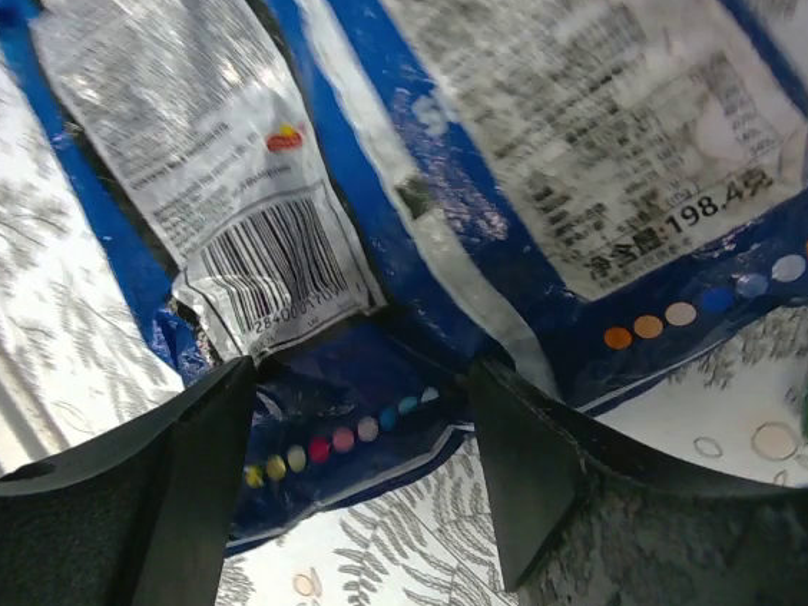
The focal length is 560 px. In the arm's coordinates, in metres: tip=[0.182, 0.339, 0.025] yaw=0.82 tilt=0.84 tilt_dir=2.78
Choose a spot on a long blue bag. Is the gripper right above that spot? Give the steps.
Long blue bag: pixel (367, 171)
Going straight down, the gripper lands at: (362, 370)
Gap right in the image ≈ 0.003 m
Gap up in the image ≈ 0.052 m
Image right, in the arm's axes = (cos(yaw), sin(yaw)) = (cos(0.82), sin(0.82)) = (0.682, 0.731)
Image up, in the arm's axes = (-sin(yaw), cos(yaw)) = (-0.731, 0.682)
Move = gap right * image right + gap up * image up = 0.003 * (0.682, 0.731) + 0.052 * (-0.731, 0.682) = (-0.036, 0.038) m
Goal = tip + move = (0.182, 0.339) + (-0.036, 0.038) = (0.146, 0.377) m
Distance to move = sqrt((-0.036)^2 + 0.038^2) = 0.052 m
Lined up (within 0.02 m)? 0.052 >= 0.02, so no
